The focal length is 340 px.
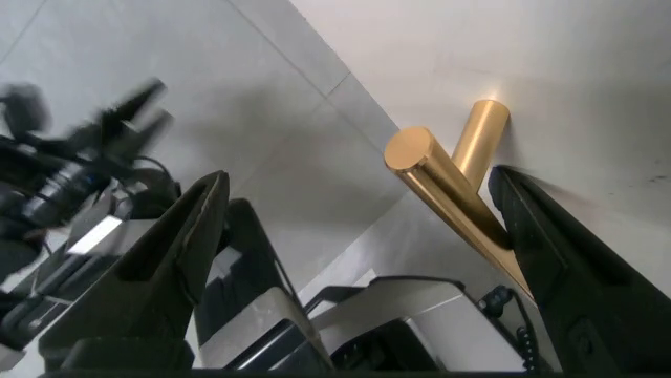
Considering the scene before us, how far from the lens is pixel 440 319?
662 millimetres

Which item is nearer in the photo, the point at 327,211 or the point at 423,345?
the point at 423,345

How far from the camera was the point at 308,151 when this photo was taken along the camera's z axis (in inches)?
29.40

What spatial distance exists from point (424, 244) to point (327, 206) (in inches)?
10.13

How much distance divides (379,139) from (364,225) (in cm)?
28.2

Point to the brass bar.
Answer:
(451, 200)

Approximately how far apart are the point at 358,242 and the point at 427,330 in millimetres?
370

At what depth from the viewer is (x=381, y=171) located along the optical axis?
851 mm

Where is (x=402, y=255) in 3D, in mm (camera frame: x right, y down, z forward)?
(171, 173, 882)

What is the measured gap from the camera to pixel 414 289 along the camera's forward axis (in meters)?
0.691

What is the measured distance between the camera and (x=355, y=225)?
954 millimetres

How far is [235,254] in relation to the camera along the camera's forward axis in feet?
1.895

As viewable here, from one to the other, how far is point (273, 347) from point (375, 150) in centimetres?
49.4

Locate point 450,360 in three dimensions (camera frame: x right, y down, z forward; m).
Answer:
(0.213, 0.320, 0.633)

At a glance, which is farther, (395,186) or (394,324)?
(395,186)

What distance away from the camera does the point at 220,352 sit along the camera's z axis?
467 millimetres

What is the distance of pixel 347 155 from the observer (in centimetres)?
78.2
